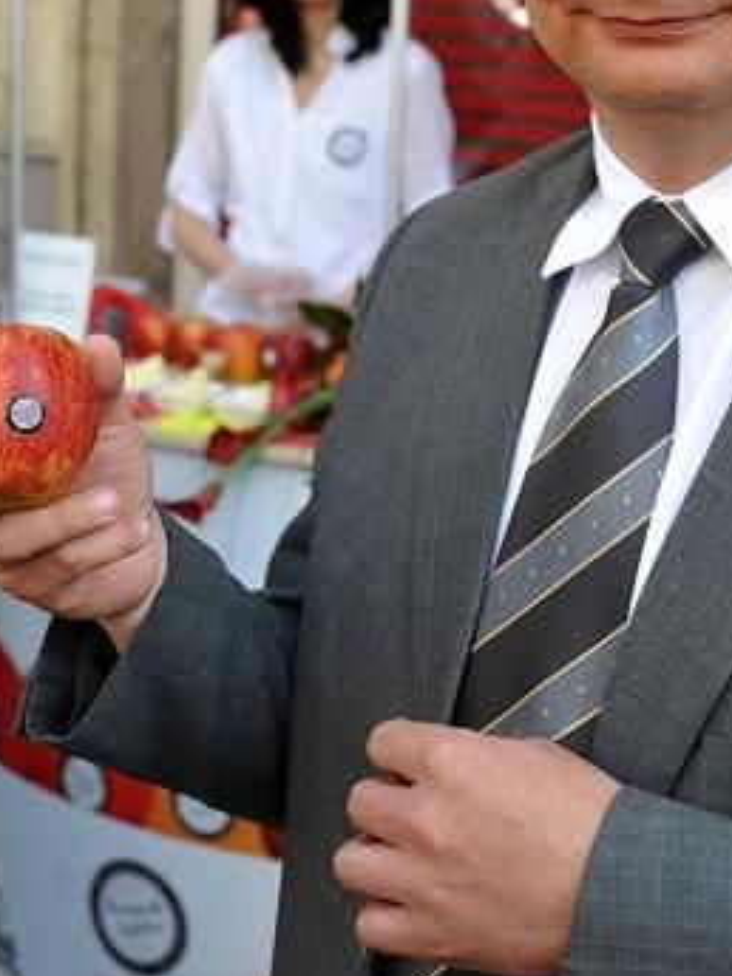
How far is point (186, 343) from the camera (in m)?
3.766
